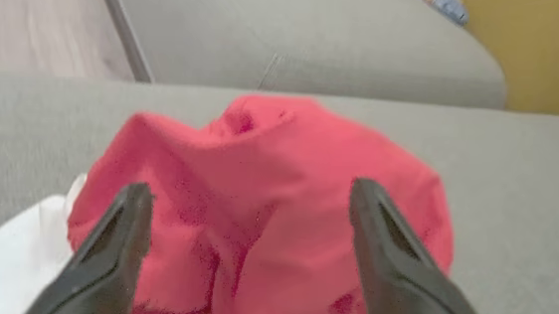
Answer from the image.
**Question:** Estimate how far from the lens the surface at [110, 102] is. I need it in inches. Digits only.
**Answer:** 15

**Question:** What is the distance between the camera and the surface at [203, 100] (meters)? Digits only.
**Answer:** 0.44

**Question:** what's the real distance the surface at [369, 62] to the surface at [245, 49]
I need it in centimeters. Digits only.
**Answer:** 17

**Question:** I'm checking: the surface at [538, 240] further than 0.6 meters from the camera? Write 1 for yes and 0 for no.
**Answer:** 0

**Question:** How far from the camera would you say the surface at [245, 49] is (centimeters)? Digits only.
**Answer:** 64

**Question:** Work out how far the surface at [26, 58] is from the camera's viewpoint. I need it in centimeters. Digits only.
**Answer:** 93

